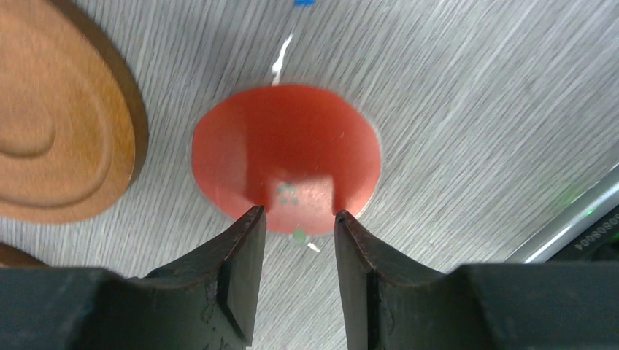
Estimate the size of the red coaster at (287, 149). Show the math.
Physical span ~ 8.4 cm
Edges: (192, 155), (380, 162)
Apparent span = sqrt((380 - 192)**2 + (162 - 155)**2) = 188 px
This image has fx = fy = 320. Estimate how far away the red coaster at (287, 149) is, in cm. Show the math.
Distance from the camera = focal length * physical span / apparent span = 320 * 8.4 / 188 = 14.3 cm
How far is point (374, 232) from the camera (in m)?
0.163
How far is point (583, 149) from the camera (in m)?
0.137
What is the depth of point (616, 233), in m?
0.149
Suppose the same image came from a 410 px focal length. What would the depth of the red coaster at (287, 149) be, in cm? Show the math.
Distance from the camera = focal length * physical span / apparent span = 410 * 8.4 / 188 = 18.3 cm
